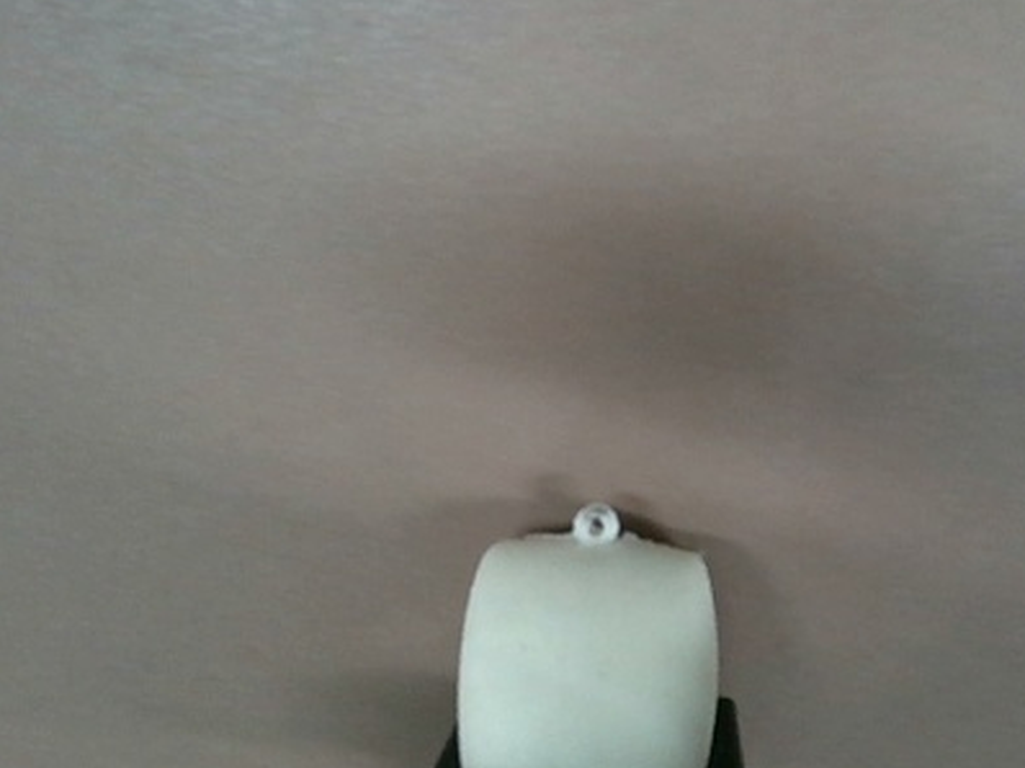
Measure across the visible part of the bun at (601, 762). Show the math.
Actual size ≈ 3.2 cm
Opposite edges: (459, 762), (706, 762)
Size in pixels = 706 − 459 = 247 px
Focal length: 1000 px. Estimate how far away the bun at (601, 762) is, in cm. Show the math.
Depth = focal length × actual size / size in pixels = 1000 × 3.2 / 247 = 13.0 cm
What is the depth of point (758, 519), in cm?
15.5
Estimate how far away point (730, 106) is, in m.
0.14
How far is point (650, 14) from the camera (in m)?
0.14
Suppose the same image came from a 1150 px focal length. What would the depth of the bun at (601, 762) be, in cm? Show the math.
Depth = focal length × actual size / size in pixels = 1150 × 3.2 / 247 = 14.9 cm
